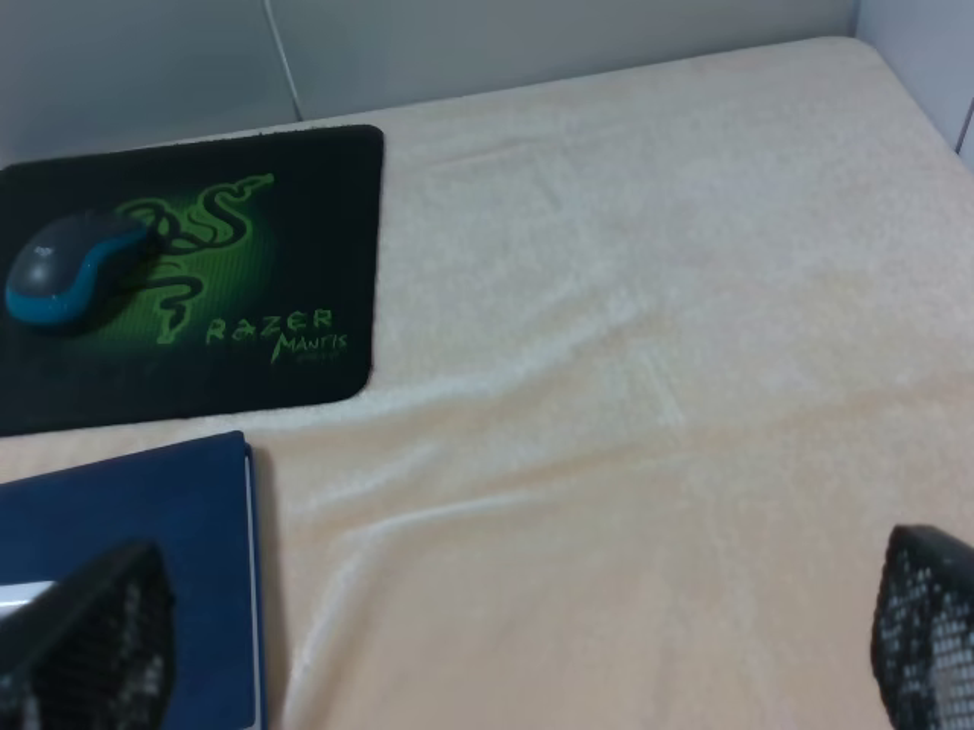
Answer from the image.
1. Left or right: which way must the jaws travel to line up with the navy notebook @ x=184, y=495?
left
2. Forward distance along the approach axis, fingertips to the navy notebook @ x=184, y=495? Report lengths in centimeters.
28.1 centimeters
